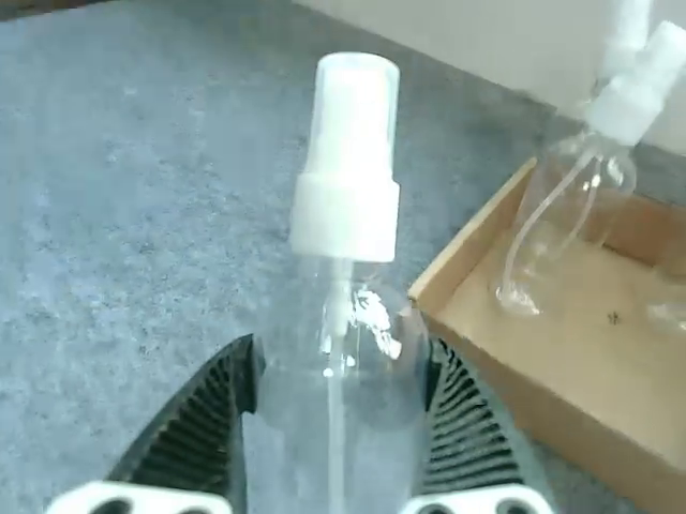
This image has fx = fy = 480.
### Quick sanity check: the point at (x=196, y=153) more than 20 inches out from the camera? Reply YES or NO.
NO

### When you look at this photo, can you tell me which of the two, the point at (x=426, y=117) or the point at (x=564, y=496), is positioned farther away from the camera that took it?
point at (x=426, y=117)

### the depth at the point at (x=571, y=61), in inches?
16.1

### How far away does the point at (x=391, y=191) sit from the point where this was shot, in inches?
4.2

